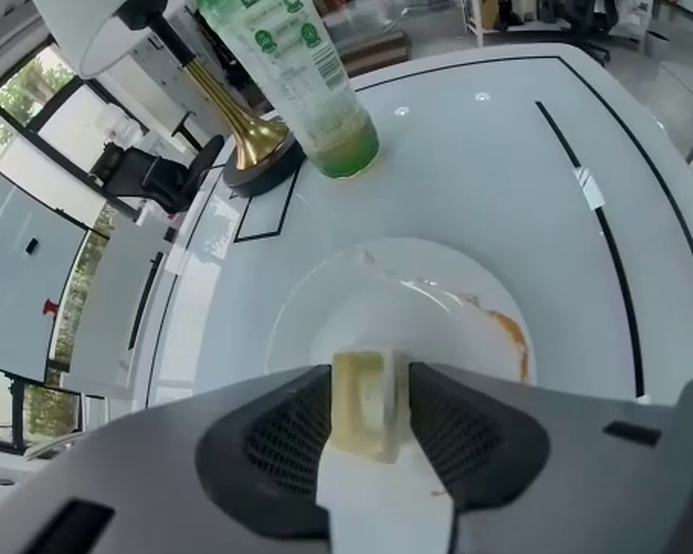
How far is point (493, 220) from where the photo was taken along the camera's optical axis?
0.412 feet

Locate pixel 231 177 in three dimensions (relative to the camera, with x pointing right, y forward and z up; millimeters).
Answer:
(-143, 254, 119)

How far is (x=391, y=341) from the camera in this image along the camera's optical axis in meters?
0.129

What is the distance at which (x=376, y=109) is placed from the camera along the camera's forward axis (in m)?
0.220

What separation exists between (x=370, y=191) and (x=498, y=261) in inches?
4.38

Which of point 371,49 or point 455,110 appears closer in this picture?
point 455,110

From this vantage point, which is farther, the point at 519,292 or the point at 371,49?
the point at 371,49

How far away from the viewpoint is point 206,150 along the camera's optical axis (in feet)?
4.861

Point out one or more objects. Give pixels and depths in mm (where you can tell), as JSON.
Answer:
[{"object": "pale yellow food cube", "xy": [367, 426]}, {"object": "round white plate", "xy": [316, 301], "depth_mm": 151}]

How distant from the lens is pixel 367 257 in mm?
140

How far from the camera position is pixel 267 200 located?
0.238m

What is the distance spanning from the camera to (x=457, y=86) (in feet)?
0.594

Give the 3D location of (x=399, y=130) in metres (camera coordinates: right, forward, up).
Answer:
(0.049, 0.191, 0.140)

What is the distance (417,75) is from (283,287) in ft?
0.965

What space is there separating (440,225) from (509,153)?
8.4 centimetres

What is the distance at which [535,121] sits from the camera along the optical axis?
0.129m

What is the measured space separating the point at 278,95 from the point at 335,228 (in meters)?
0.106
